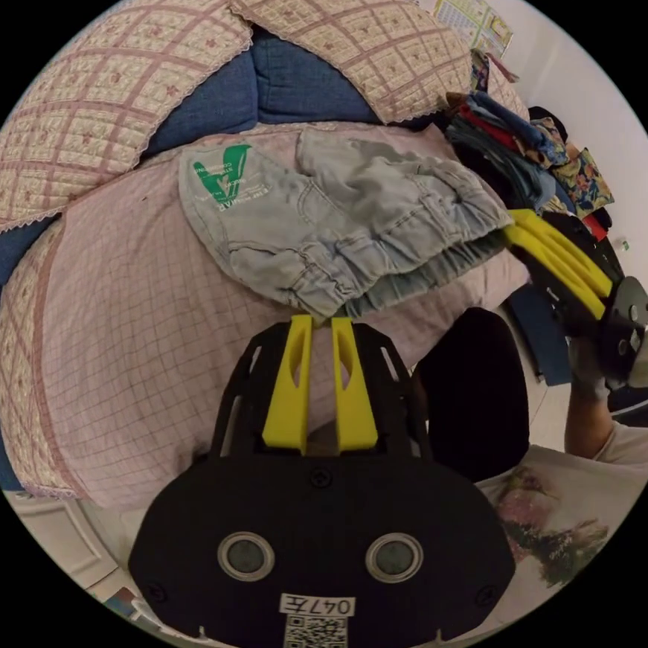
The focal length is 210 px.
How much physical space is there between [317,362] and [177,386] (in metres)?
0.218

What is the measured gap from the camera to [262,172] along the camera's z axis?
419 millimetres

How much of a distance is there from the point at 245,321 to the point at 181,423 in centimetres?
18.9

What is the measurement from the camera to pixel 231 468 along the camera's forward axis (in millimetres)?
49

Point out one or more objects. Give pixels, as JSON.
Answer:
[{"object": "pink checked bed cover", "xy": [129, 341]}, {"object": "quilted cushions", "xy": [114, 94]}, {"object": "light blue jeans", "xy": [336, 222]}]

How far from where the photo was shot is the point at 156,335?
0.895 ft

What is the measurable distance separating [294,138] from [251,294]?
0.577 m

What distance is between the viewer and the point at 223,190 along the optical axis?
0.381 metres

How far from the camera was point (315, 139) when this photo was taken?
51.2cm

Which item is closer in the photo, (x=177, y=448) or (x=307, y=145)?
(x=177, y=448)

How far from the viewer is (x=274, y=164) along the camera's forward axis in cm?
43.8

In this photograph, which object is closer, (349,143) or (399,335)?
(399,335)

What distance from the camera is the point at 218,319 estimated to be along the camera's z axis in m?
0.299

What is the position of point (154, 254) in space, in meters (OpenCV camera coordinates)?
(-0.330, -0.133, 0.311)

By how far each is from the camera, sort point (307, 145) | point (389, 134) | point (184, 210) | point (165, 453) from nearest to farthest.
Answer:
point (165, 453), point (184, 210), point (307, 145), point (389, 134)

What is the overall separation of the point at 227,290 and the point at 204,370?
131mm

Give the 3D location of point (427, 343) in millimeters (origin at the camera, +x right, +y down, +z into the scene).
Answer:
(212, 40, 397)

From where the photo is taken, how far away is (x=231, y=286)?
31.9 cm
